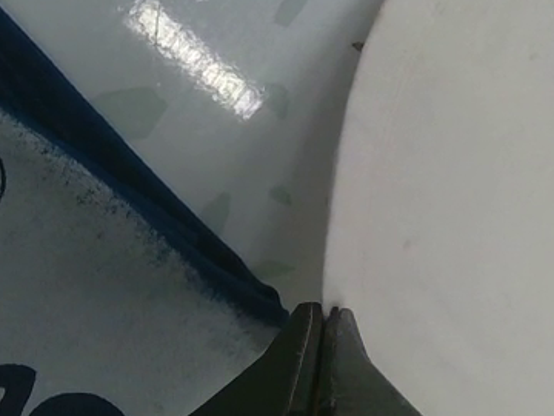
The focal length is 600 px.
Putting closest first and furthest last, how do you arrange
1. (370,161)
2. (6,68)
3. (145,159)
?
(6,68) → (145,159) → (370,161)

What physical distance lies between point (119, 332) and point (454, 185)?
126mm

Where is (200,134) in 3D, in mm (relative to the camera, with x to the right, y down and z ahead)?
(-21, -21, 175)

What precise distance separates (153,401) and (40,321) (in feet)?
0.117

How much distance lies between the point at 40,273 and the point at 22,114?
0.118 feet

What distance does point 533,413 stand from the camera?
27.3 cm

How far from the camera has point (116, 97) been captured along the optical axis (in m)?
0.163

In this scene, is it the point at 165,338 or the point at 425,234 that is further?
the point at 425,234

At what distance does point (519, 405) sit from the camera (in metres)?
0.267

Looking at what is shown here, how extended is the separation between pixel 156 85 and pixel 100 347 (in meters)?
0.069

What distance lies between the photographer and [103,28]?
15.7cm

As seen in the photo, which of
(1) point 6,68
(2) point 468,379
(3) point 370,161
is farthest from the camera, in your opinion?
(2) point 468,379

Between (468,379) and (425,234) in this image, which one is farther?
(468,379)

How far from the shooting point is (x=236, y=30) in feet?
0.555

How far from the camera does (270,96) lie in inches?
7.04

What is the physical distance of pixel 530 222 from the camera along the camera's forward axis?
236mm

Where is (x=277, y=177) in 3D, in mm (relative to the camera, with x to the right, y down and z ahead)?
(1, -9, 187)

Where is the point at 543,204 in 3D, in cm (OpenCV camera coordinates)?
(11.0, -0.2, 23.6)

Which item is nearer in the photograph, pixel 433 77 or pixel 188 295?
pixel 188 295

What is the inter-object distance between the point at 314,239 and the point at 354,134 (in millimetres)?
37

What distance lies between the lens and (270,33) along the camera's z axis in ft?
0.568

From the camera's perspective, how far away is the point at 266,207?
0.189 m

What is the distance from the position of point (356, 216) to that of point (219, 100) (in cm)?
6.1
